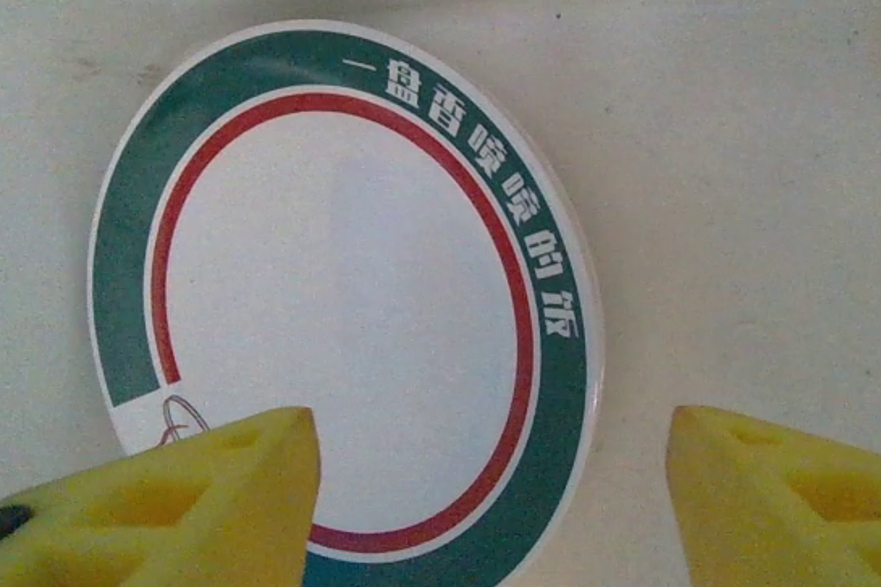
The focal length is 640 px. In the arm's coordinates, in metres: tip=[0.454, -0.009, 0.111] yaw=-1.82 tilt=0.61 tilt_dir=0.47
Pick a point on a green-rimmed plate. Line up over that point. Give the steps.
Green-rimmed plate: pixel (345, 299)
Going straight down, the gripper lands at: (631, 325)
Offset right in the image ≈ -0.088 m
Offset up in the image ≈ 0.004 m
Image right, in the arm's axes = (cos(yaw), sin(yaw)) = (cos(-1.82), sin(-1.82)) = (-0.247, -0.969)
Image up, in the arm's axes = (-sin(yaw), cos(yaw)) = (0.969, -0.247)
Move = offset right × image right + offset up × image up = -0.088 × (-0.247, -0.969) + 0.004 × (0.969, -0.247) = (0.026, 0.084) m
Target = tip + move = (0.454, -0.009) + (0.026, 0.084) = (0.480, 0.075) m
Length of the move = √(0.026² + 0.084²) = 0.088 m
Lined up before moving (within 0.02 m)? 0.088 ≥ 0.02, so no
